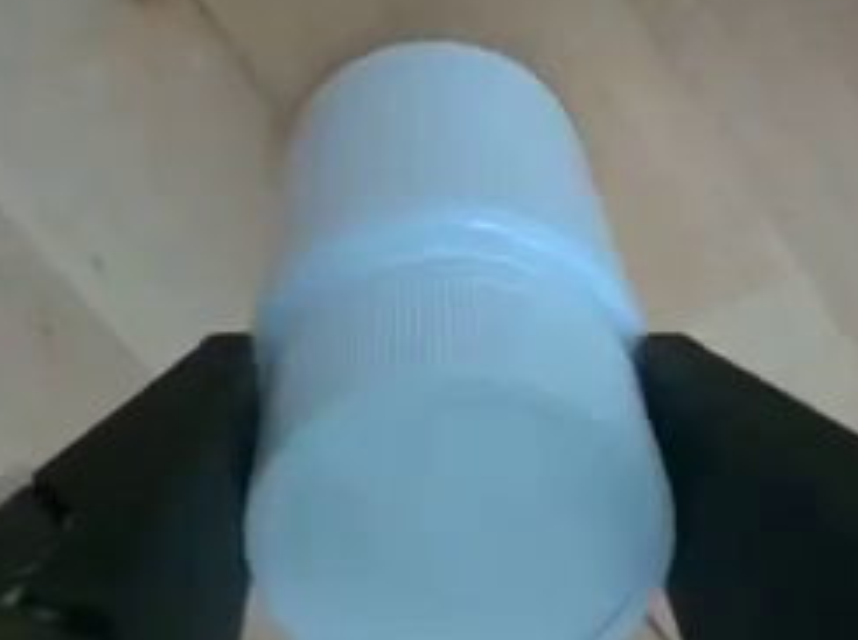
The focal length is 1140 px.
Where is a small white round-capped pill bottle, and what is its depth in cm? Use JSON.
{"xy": [453, 456], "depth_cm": 8.7}
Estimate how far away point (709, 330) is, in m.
0.16
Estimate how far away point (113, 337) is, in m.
0.17
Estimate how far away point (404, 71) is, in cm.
13.7
